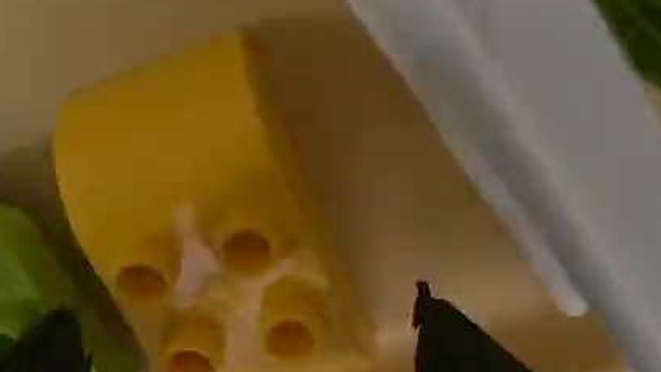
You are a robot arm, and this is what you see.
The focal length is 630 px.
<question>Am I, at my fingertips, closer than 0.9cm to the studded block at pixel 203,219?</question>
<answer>no</answer>
